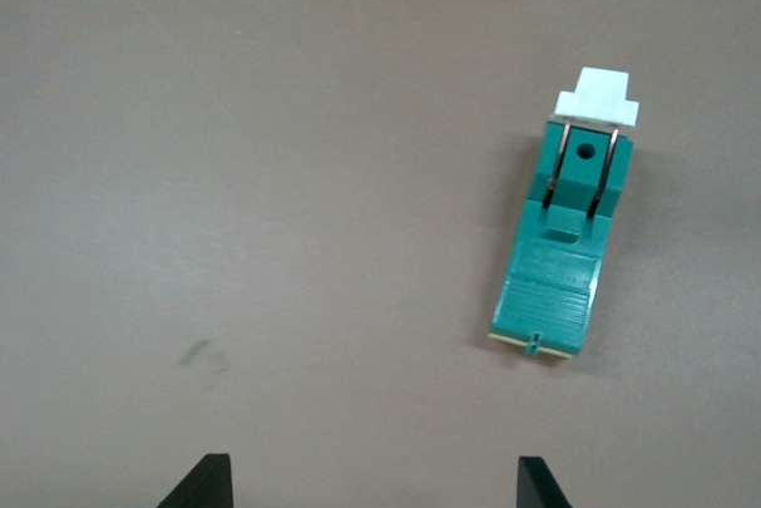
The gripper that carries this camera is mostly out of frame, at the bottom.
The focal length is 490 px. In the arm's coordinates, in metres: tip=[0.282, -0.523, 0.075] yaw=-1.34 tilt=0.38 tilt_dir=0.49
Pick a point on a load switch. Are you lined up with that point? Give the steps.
Load switch: at (564, 262)
Going straight down, the gripper lands at: (403, 468)
Gap right in the image ≈ 0.084 m
Gap up in the image ≈ 0.095 m
Image right, in the arm's axes = (cos(yaw), sin(yaw)) = (cos(-1.34), sin(-1.34)) = (0.229, -0.973)
Image up, in the arm's axes = (-sin(yaw), cos(yaw)) = (0.973, 0.229)
Move = gap right · image right + gap up · image up = 0.084 · (0.229, -0.973) + 0.095 · (0.973, 0.229) = (0.112, -0.060) m
Goal = tip + move = (0.282, -0.523) + (0.112, -0.060) = (0.394, -0.583) m
Length of the move = √(0.112² + (-0.060)²) = 0.127 m
Lined up (within 0.02 m)? 0.127 ≥ 0.02, so no
